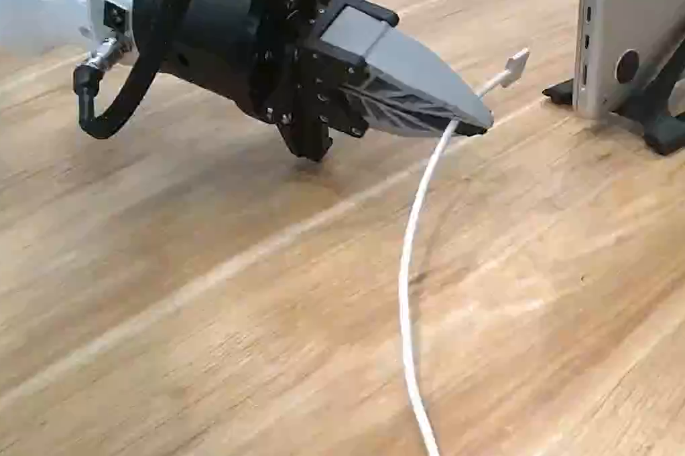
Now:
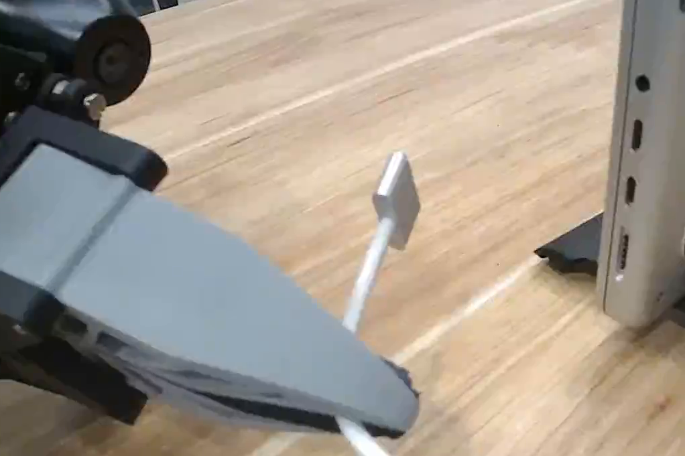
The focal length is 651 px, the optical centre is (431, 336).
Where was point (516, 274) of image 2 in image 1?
[532, 104]
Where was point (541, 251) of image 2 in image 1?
[545, 92]
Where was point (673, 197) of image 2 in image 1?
[608, 45]
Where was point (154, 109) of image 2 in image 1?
hidden
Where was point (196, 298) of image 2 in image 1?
[413, 57]
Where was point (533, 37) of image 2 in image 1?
out of view
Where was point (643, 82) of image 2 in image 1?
out of view
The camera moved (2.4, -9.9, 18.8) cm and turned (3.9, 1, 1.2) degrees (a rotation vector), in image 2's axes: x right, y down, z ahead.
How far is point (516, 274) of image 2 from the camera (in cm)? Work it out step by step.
In image 1: (532, 104)
Lens distortion: small
Without the rotation = (532, 104) rotated by (-3.9, -1, -1.2) degrees = (514, 151)
Parallax in y = 151 - 274 = -123 px
Pixels from centre = 151 - 336 = -185 px
Depth = (focal length × move down - pixels from centre × move ahead) / parallax = (651 × (-9.9) - (-185) × 18.8) / (-123) = (-6444.9 - (-3478)) / (-123) = -2966.9 / (-123) = 24.1 cm
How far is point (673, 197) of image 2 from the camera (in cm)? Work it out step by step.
In image 1: (608, 45)
Lens distortion: too large to triangulate
Depth by eye ≈ 16.2 cm
